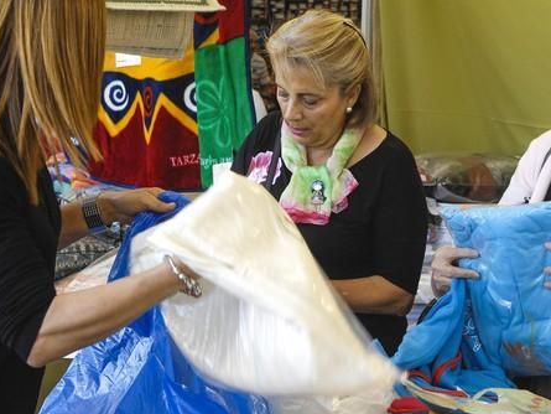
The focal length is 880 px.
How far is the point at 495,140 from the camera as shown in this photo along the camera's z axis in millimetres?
3561

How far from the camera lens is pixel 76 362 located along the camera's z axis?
1.37 m

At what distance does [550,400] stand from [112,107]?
1.79 meters

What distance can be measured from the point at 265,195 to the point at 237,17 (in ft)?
5.37

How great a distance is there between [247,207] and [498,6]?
104 inches

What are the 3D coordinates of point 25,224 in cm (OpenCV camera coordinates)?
(-31, 2, 109)

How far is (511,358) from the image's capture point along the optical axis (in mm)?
1592

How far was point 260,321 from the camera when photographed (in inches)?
39.6

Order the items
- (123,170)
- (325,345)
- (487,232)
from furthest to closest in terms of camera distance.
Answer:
(123,170)
(487,232)
(325,345)

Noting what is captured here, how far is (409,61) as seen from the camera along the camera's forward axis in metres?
3.67

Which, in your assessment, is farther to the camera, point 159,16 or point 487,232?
point 159,16

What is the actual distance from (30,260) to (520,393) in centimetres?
84

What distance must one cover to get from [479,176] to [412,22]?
859 millimetres

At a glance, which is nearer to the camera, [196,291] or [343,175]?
[196,291]

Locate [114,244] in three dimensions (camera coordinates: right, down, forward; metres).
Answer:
(-0.47, 0.11, 2.57)

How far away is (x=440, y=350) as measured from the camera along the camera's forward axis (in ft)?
5.24

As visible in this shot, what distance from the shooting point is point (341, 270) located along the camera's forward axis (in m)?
1.74

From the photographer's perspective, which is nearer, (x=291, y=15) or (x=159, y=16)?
(x=159, y=16)

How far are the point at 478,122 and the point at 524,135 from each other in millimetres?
261

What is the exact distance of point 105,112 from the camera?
287 centimetres

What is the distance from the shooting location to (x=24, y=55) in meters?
1.07

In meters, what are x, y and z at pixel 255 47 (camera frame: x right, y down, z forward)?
(-0.08, -0.63, 3.46)

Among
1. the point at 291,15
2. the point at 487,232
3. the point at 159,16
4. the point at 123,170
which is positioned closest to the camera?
the point at 487,232
